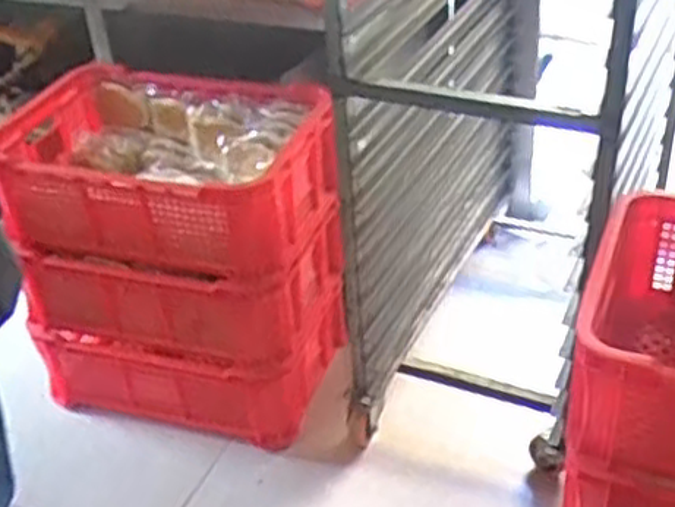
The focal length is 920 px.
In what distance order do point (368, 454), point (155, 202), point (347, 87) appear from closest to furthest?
point (347, 87)
point (155, 202)
point (368, 454)

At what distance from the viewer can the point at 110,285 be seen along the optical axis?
57.19 inches

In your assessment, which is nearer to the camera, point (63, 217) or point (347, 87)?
point (347, 87)

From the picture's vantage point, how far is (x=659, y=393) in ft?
3.182

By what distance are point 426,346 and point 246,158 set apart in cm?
45.4

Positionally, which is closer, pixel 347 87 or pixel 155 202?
pixel 347 87

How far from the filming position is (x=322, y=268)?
157.4 centimetres

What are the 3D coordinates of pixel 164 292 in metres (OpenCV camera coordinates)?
(-0.266, 0.060, 1.425)

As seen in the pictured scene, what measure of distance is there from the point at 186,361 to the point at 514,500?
572mm

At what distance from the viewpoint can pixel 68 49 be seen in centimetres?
174.5

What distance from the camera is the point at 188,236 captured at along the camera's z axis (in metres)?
1.347

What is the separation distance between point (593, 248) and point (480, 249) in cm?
71.7

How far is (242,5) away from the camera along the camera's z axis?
1365mm

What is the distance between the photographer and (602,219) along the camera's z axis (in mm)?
1149

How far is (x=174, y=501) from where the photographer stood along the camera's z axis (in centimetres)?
152.9

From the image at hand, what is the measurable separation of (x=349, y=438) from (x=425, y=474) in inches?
5.92

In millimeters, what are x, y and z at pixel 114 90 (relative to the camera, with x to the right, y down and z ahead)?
(-373, -274, 1557)

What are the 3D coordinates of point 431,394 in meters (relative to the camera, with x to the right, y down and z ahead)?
(0.157, 0.237, 1.536)

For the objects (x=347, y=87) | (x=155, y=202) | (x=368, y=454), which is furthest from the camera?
(x=368, y=454)

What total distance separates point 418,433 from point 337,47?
0.682 metres

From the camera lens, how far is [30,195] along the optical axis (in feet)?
4.568

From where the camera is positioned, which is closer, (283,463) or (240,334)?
(240,334)

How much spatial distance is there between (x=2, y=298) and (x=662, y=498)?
76.9 centimetres
